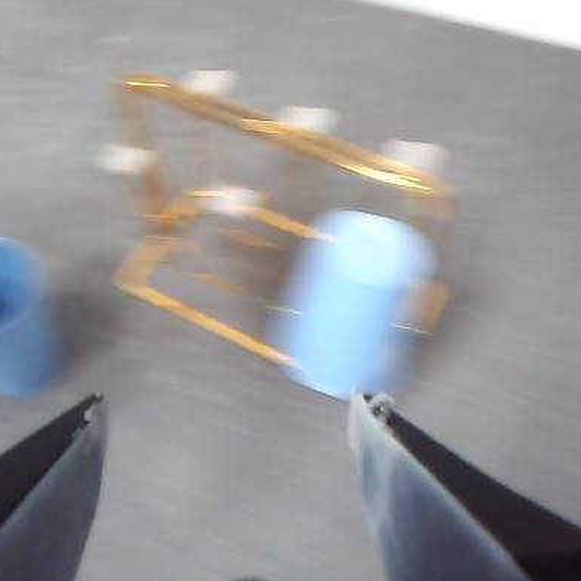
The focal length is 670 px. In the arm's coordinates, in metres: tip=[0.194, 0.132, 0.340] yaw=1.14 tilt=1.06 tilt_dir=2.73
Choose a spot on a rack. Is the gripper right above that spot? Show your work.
Rack: at (199, 112)
Where the gripper would land: below the picture
Offset right in the picture ≈ -0.033 m
Offset up in the picture ≈ 0.307 m
Picture right, in the arm's axes = (cos(yaw), sin(yaw)) = (cos(1.14), sin(1.14)) = (0.418, 0.909)
Picture up, in the arm's axes = (-sin(yaw), cos(yaw)) = (-0.909, 0.418)
Move = offset right * picture right + offset up * picture up = -0.033 * (0.418, 0.909) + 0.307 * (-0.909, 0.418) = (-0.293, 0.098) m
New position = tip + move = (0.194, 0.132) + (-0.293, 0.098) = (-0.099, 0.230) m
Length of the move = sqrt((-0.293)^2 + 0.098^2) = 0.309 m
Lined up (within 0.02 m)? 0.309 >= 0.02, so no
